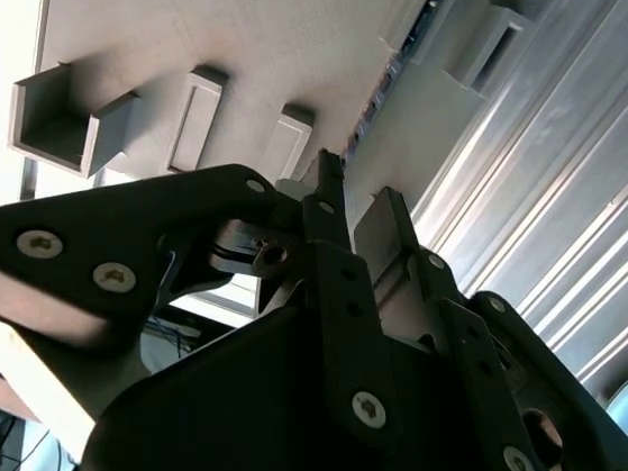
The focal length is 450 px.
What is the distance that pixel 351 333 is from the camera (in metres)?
0.079

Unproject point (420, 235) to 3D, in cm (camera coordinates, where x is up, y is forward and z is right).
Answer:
(0.0, 27.1, 6.5)

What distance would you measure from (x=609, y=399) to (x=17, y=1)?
1.475ft

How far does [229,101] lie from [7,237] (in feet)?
0.552

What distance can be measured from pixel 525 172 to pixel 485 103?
1.92 inches

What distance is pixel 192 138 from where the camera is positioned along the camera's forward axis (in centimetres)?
22.7

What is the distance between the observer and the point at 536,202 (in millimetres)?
256

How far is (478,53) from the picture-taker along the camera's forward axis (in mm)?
192

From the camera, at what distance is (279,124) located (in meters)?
0.220

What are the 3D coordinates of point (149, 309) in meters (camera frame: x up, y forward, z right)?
(-0.012, 0.073, -0.027)

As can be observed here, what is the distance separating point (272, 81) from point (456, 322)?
0.536 feet

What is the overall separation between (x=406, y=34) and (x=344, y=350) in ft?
0.517

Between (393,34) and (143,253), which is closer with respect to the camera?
(143,253)

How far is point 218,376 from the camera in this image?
68 millimetres

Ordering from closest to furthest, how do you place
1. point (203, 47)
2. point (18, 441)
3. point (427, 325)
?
point (427, 325), point (203, 47), point (18, 441)

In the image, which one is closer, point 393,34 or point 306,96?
point 393,34

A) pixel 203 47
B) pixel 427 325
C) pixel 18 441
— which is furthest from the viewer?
pixel 18 441

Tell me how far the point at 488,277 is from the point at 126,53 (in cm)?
24.5

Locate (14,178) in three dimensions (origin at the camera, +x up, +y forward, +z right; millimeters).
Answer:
(34, 262, -177)

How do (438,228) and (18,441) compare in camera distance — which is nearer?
(438,228)

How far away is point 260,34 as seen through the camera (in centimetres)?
20.7

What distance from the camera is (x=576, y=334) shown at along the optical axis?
308 millimetres

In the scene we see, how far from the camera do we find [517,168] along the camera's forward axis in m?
0.244
